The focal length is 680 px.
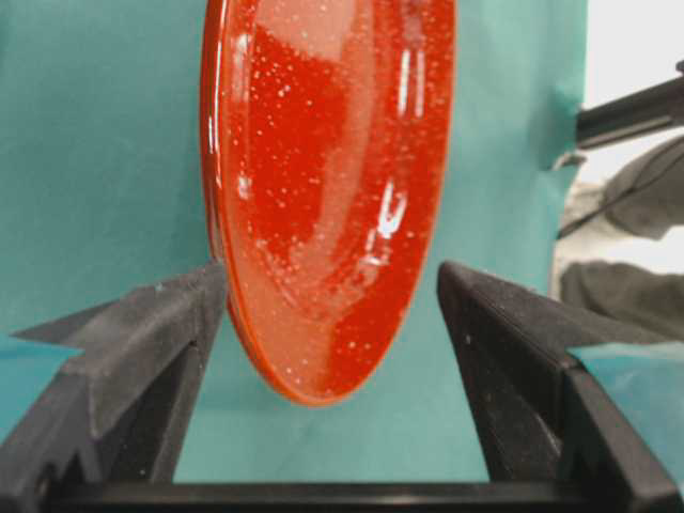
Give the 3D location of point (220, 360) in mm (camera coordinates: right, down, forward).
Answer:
(-59, 57, 356)

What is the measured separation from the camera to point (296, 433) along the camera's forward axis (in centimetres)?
36.9

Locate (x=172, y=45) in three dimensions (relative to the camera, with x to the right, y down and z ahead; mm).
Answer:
(-85, -108, 357)

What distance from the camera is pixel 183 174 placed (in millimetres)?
355

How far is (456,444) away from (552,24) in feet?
0.898

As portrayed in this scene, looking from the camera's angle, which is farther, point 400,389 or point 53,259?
point 400,389

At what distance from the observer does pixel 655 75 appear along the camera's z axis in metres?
0.468

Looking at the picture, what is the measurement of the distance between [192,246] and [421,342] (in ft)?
0.466

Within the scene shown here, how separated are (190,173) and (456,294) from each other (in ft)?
0.809

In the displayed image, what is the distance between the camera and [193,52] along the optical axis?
361mm

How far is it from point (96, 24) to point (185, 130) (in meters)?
0.069

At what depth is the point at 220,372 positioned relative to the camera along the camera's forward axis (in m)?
0.355

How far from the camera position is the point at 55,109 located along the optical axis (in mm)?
337

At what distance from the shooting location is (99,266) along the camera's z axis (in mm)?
339

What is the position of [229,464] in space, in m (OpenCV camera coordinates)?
(-0.055, 0.112, 0.355)

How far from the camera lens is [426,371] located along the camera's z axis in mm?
395

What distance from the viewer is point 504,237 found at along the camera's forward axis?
41.8 centimetres

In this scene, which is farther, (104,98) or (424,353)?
(424,353)

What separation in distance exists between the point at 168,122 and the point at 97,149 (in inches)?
1.50

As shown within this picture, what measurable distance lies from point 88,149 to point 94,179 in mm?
15
